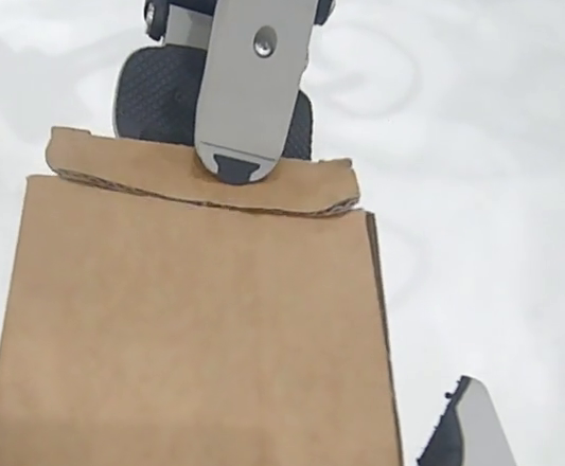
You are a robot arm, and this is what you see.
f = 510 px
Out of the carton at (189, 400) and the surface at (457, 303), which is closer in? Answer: The carton at (189, 400)
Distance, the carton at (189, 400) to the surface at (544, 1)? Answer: 39.4 centimetres
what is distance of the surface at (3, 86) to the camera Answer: 23.1 centimetres
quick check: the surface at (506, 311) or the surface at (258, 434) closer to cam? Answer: The surface at (258, 434)
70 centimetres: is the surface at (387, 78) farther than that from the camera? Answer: No
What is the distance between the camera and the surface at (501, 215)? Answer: 26.7 centimetres
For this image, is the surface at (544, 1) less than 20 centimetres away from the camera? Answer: No
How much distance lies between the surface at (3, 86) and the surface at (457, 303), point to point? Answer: 22.3 centimetres
